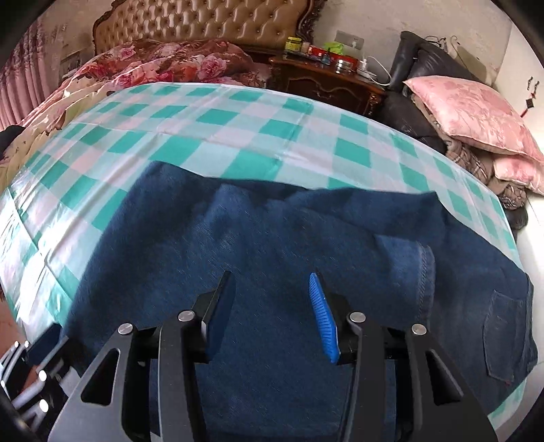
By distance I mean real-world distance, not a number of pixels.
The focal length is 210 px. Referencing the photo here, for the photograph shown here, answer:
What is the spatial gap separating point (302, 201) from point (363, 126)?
0.918ft

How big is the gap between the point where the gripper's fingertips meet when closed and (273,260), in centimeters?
2.6

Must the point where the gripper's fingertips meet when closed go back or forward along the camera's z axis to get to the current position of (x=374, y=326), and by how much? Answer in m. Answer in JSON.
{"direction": "back", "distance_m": 0.061}

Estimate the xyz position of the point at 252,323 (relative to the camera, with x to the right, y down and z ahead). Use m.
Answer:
(-0.014, 0.067, 0.133)

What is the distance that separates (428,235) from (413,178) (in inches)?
5.38

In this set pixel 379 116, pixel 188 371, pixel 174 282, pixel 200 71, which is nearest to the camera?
pixel 188 371

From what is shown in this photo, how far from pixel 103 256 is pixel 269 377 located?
15.4 centimetres

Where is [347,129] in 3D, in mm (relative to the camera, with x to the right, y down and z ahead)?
(134, -173, 329)

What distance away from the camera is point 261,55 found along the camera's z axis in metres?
0.976

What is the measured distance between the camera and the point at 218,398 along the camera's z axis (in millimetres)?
100

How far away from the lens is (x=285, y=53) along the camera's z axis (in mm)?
850

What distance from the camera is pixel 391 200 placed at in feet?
0.631

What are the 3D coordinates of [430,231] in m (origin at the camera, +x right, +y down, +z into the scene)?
(0.175, 0.006, 0.184)

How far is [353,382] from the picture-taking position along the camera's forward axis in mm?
47

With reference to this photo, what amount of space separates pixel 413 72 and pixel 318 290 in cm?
122.3

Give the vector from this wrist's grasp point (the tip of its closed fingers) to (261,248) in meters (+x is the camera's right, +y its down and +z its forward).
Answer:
(-0.009, -0.020, 0.026)

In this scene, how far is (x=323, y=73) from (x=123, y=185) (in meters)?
0.953

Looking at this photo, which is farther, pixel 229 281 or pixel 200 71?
pixel 200 71

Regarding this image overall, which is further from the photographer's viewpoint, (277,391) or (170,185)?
(170,185)

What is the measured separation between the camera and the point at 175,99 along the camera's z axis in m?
0.354

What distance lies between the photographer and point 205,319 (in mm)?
75

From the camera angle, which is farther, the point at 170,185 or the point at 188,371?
the point at 170,185

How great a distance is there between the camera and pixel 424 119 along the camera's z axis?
1.800 feet

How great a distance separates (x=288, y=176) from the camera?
22.8 centimetres

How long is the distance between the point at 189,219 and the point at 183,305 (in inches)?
2.68

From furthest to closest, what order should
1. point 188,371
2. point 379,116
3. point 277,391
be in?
point 379,116, point 277,391, point 188,371

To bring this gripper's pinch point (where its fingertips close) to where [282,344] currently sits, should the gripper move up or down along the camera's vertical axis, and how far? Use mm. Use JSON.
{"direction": "down", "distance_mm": 45}
